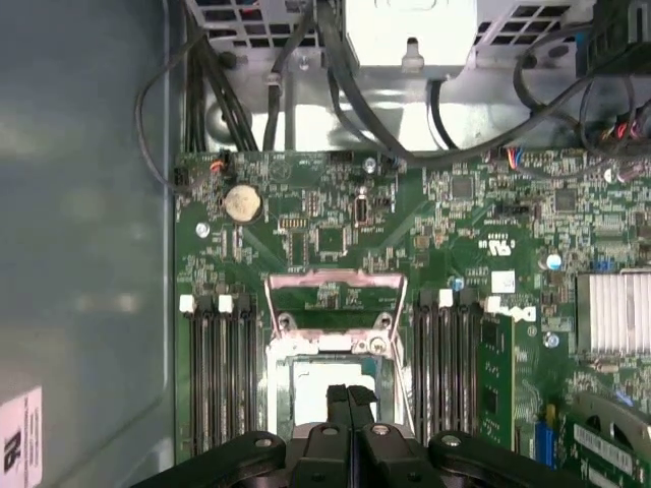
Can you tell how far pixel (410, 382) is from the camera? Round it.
about 0.22 m

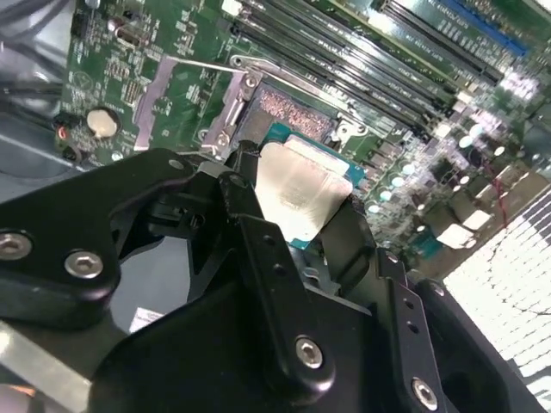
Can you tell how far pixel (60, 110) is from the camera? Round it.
about 0.23 m

